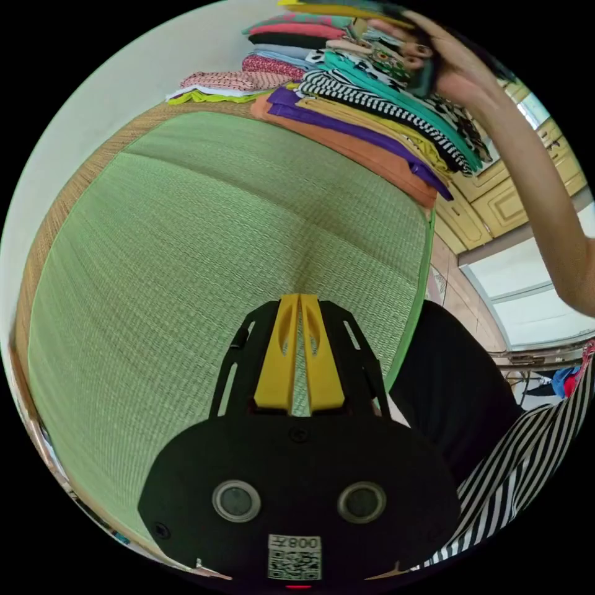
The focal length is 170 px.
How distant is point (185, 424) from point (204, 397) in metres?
0.037

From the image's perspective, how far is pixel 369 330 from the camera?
0.155 metres

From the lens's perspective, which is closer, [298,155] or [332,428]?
[332,428]

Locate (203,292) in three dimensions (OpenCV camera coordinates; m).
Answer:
(-0.084, -0.008, 0.135)

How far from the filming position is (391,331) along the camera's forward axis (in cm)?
15.9

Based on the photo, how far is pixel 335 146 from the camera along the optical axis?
204mm

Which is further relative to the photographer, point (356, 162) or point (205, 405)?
point (356, 162)

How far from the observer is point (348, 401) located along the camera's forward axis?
61 millimetres

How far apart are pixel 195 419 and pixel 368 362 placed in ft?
0.481

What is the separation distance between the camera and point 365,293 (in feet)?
0.530

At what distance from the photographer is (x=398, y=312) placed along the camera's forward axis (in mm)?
164

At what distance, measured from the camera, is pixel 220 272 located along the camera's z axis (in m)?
0.141

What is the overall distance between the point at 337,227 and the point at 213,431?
0.190m

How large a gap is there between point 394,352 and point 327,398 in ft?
0.411

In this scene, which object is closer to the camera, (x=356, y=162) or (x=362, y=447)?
(x=362, y=447)

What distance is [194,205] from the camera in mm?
150

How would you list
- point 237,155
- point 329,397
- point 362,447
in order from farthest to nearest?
point 237,155
point 329,397
point 362,447

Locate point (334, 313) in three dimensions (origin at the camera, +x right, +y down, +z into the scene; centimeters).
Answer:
(2.0, 0.7, 10.5)

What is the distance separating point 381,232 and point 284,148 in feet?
0.606

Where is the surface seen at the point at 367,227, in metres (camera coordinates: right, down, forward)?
(0.075, -0.085, 0.181)

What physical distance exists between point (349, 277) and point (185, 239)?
16.4 centimetres

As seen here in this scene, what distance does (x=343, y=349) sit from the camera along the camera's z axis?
8.2 cm

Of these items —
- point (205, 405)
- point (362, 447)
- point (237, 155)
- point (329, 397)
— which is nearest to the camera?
point (362, 447)
